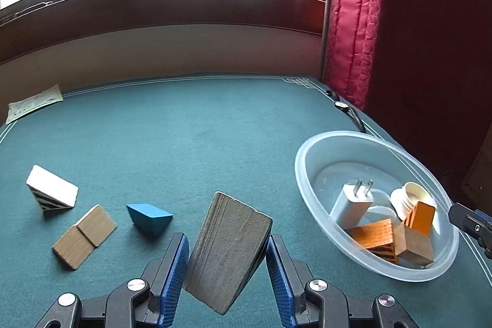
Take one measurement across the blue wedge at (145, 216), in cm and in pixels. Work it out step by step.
Real span ≈ 3.7 cm
Endpoints: (127, 209), (166, 226)
Apparent span = √((166 - 127)² + (226 - 209)²) = 43 px
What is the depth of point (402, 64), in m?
0.38
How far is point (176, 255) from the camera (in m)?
0.10
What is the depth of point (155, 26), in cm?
46.7
